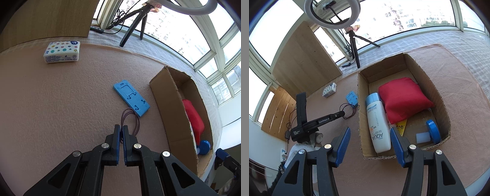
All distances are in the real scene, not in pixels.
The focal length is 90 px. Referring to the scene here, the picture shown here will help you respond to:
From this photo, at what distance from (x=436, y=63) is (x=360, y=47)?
45.2 cm

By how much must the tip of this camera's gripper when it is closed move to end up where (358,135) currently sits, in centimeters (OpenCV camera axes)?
(-3.3, 4.9, 11.8)

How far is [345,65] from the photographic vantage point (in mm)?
502

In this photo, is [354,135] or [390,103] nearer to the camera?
[390,103]

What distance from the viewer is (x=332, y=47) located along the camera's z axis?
1.581 ft

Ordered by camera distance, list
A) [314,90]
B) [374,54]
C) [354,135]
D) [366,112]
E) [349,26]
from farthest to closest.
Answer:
[314,90] → [374,54] → [349,26] → [354,135] → [366,112]

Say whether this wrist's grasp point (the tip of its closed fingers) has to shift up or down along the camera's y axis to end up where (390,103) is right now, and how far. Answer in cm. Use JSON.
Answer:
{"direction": "up", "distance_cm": 3.9}

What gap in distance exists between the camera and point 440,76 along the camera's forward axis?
0.212m

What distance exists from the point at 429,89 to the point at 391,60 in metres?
0.148

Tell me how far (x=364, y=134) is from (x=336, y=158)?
12.2cm

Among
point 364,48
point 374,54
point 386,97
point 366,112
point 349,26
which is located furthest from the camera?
point 364,48

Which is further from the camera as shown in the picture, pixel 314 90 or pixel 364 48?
pixel 314 90

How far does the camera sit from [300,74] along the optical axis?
45.8 cm

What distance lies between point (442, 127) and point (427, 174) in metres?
0.103

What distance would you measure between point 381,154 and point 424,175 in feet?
0.366

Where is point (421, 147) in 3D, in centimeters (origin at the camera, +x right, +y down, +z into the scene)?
(10.6, 8.8, 15.7)

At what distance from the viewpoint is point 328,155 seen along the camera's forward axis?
66 mm

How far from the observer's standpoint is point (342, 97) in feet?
1.195

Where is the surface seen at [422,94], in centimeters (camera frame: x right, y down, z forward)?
(11.2, -2.3, 17.6)

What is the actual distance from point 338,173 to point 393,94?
0.270 m

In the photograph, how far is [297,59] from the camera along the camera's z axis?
1.238 ft

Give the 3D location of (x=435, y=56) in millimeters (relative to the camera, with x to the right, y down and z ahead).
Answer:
(247, -184, 252)

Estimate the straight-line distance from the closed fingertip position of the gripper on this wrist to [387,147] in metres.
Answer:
0.062

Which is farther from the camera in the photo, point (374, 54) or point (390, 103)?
point (374, 54)

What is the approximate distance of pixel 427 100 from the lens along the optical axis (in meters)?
0.162

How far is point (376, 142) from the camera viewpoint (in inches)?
6.84

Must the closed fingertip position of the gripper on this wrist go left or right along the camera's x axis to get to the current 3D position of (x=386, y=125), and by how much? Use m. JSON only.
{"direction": "right", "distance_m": 0.032}
